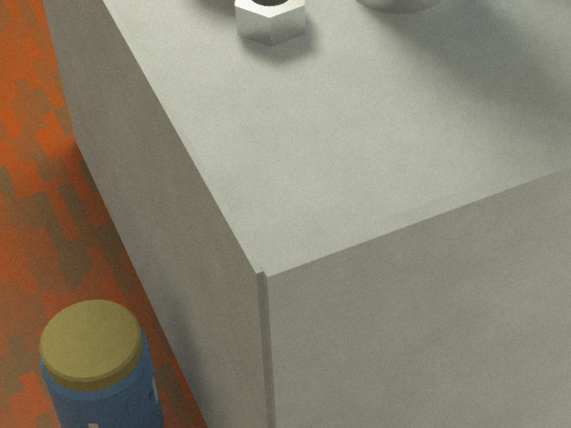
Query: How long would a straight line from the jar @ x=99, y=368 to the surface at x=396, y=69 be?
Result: 29.1cm
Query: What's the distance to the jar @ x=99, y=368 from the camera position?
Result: 69.8cm
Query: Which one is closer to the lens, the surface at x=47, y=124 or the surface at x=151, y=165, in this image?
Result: the surface at x=151, y=165
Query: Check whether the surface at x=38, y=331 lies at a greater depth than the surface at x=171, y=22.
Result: yes
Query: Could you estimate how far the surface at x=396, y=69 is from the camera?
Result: 56.6cm
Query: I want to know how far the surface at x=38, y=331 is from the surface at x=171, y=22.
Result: 37.1cm
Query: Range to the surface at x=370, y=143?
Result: 52.8cm
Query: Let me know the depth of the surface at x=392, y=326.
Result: 54.5cm
